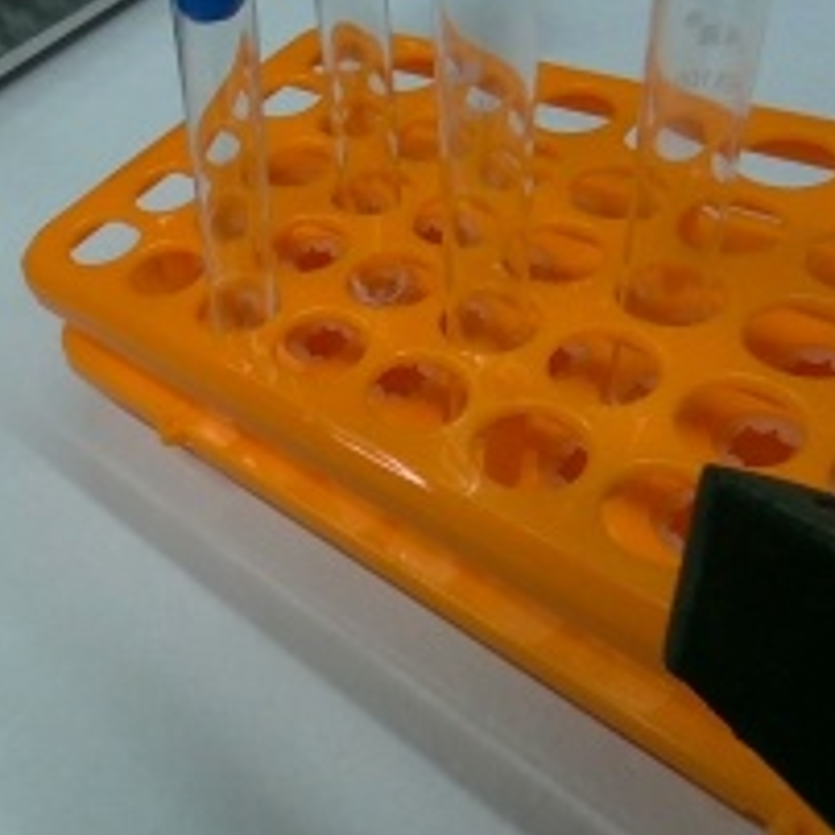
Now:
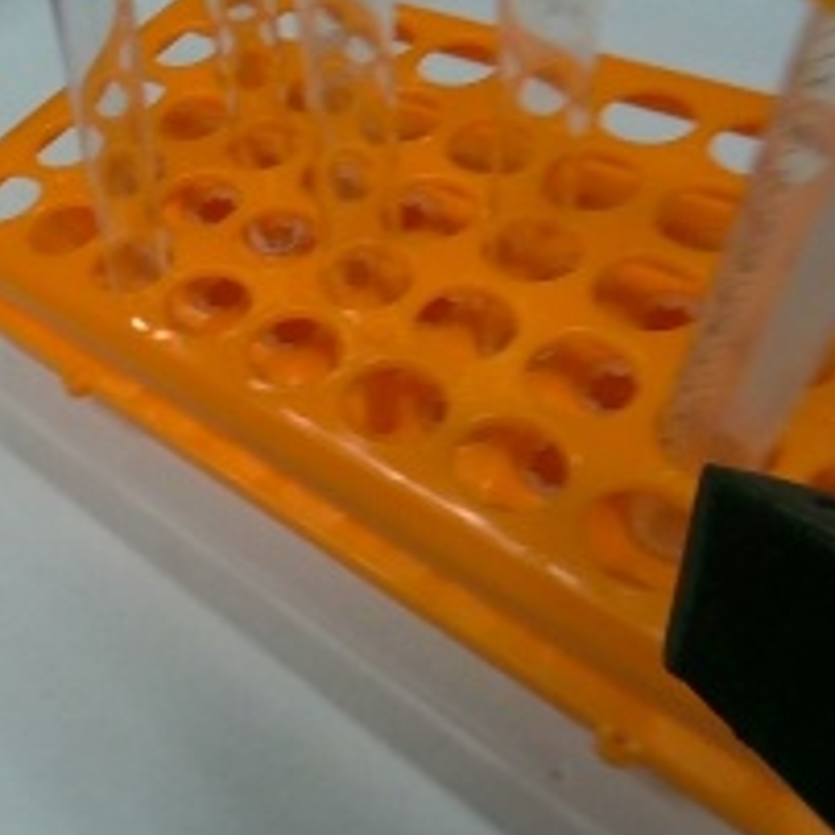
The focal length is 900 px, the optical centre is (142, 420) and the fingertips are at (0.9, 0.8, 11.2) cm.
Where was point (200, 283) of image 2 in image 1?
[304, 329]
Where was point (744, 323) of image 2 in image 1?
out of view
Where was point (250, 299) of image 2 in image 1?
[363, 344]
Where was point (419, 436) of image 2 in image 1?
[551, 487]
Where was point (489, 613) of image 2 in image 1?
[625, 675]
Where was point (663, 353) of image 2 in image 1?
[829, 402]
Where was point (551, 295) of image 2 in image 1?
[697, 341]
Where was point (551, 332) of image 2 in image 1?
[700, 378]
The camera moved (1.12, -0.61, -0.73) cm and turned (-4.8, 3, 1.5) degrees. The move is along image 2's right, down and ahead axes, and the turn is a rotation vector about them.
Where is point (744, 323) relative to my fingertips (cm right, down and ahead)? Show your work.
Same point in image 1: out of view, so can't triangulate
Estimated depth ~ 11.9 cm
Right of the camera = (x - centre x) * depth / focal length = (744 - 142) * 11.9 / 900 = 8.0 cm
Down from the camera = (y - centre y) * depth / focal length = (323 - 420) * 11.9 / 900 = -1.3 cm
Offset = (right, down, depth) - fingertips = (8.0, -1.3, 11.9) - (0.9, 0.8, 11.2) = (7.1, -2.1, 0.7) cm
If I closed now, would that point be between the fingertips? no
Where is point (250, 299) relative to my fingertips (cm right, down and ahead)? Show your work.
Same point in image 1: (363, 344)
Lens distortion: small
With the camera's turn undone = (363, 344) rotated by (4.8, -3, -1.5) degrees = (313, 263)
Disparity in x = 313 - 250 = 63 px
Pixels from centre = 313 - 142 = 171 px
Depth = (focal length * move right - pixels from centre * move ahead) / disparity = (900 * 1.12 - 171 * (-0.73)) / 63 = (1008 - (-124.83)) / 63 = 1132.83 / 63 = 18.0 cm
Right of the camera = (x - centre x) * depth / focal length = (250 - 142) * 18.0 / 900 = 2.2 cm
Down from the camera = (y - centre y) * depth / focal length = (299 - 420) * 18.0 / 900 = -2.4 cm
Offset = (right, down, depth) - fingertips = (2.2, -2.4, 18.0) - (0.9, 0.8, 11.2) = (1.3, -3.2, 6.8) cm
If I closed now, would that point be between the fingertips? no
